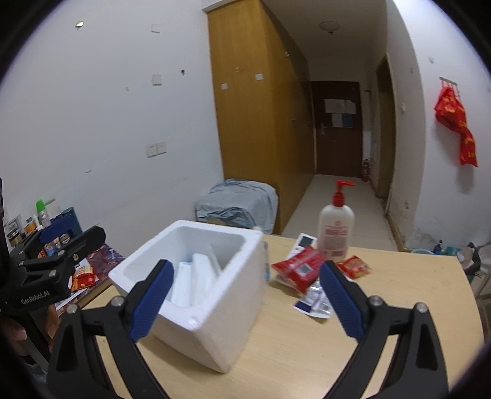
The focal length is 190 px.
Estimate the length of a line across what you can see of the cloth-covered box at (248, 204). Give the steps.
Actual size ~ 70.6 cm
Endpoints: (200, 196), (277, 210)
Size in the image = sqrt((277 - 200)**2 + (210 - 196)**2) = 78 px
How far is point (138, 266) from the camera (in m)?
0.25
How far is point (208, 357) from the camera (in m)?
0.17
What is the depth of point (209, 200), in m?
1.59
